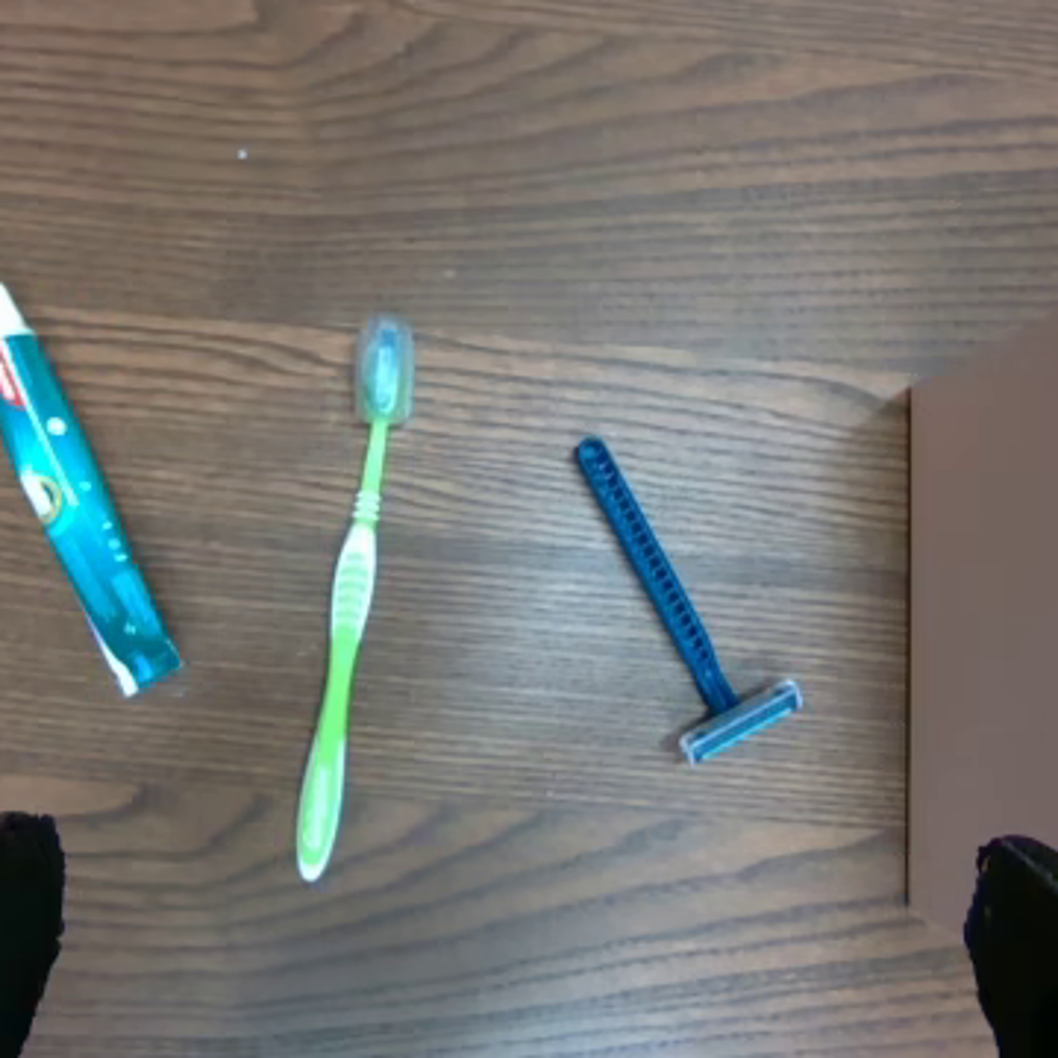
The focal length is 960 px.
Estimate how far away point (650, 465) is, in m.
0.337
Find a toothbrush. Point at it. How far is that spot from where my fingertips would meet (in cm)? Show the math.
Where the fingertips would meet: at (502, 869), depth ≈ 9.5 cm
Toothbrush: at (386, 348), depth ≈ 31.3 cm
Ahead = object depth - fingertip depth = 31.3 - 9.5 = 21.8 cm
Right of the fingertips ≈ -4.0 cm
Down from the fingertips ≈ -9.4 cm
Total distance = √(ahead² + right² + down²) = √(21.8² + (-4.0)² + (-9.4)²) = 24.1 cm
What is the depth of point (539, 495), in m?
0.334
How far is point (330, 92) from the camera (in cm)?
34.5
